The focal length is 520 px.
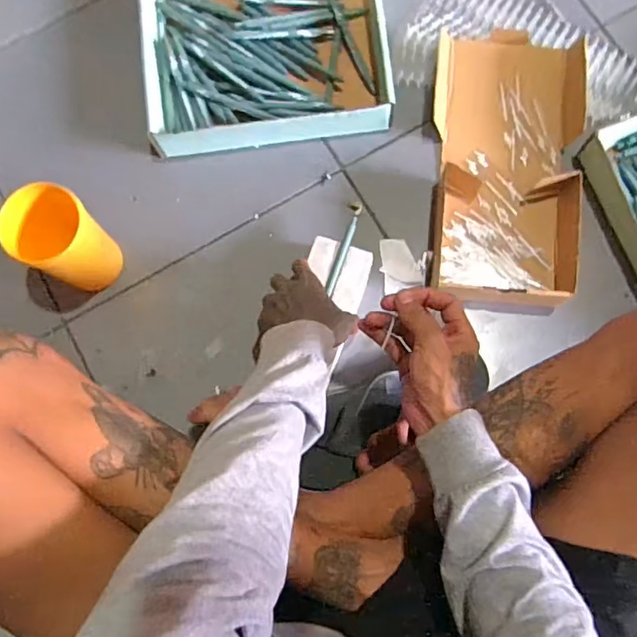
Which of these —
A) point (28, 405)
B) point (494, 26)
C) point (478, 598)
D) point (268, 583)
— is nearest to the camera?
point (268, 583)

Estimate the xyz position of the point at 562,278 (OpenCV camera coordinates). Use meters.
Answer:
(0.297, -0.047, 0.626)

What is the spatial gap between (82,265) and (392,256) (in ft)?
1.191

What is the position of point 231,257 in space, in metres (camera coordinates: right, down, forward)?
(-0.109, -0.075, 0.669)

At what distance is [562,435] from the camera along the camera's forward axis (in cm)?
40.0

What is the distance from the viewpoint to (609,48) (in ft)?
2.289

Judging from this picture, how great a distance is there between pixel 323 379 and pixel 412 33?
20.98 inches

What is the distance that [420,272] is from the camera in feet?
2.109

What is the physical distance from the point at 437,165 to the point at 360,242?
0.144 meters

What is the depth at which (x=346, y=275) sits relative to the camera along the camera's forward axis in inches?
24.26

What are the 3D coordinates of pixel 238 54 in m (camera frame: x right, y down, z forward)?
(-0.101, -0.337, 0.705)

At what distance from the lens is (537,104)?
0.678 metres

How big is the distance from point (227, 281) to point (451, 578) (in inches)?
16.94

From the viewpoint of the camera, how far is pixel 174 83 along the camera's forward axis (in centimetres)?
69.4

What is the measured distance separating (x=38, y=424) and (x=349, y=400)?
322mm

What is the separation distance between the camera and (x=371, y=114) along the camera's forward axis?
664 mm

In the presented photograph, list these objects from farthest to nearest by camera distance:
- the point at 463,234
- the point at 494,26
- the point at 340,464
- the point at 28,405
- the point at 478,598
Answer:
1. the point at 494,26
2. the point at 463,234
3. the point at 340,464
4. the point at 478,598
5. the point at 28,405

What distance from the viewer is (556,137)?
66.9 cm

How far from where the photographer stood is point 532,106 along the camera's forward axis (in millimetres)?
679

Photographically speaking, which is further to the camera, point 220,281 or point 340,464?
point 220,281

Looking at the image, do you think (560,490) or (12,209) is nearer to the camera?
(560,490)

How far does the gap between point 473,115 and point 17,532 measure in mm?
660

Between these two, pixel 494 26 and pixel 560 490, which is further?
pixel 494 26
